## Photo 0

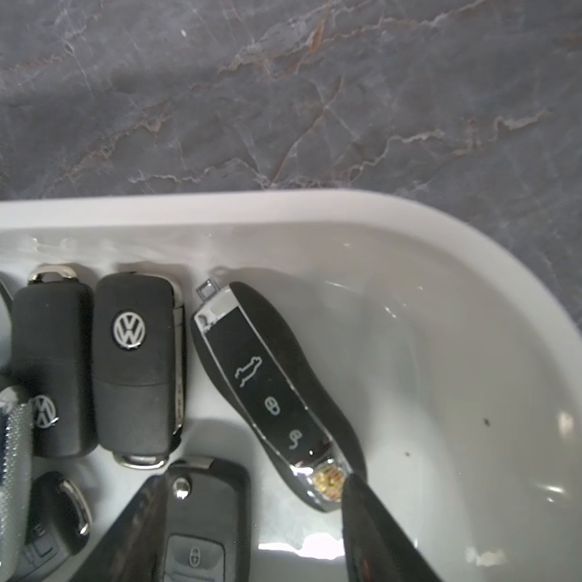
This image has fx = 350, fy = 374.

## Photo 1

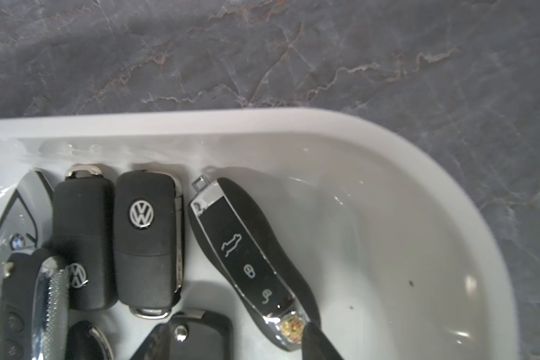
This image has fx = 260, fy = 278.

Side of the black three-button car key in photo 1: left.
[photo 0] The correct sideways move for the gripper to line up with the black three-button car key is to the left.
